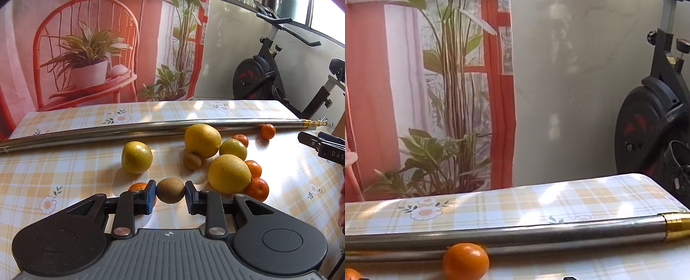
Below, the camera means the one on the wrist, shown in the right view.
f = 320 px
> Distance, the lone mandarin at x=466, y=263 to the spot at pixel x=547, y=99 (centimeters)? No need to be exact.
~118 centimeters
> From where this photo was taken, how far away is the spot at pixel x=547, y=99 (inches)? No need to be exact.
About 54 inches from the camera.
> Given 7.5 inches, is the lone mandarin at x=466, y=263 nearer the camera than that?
no
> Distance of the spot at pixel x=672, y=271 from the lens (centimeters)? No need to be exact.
Depth: 27 centimeters.
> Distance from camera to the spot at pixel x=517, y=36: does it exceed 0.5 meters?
yes
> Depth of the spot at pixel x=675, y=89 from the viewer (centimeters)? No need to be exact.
The depth is 95 centimeters.
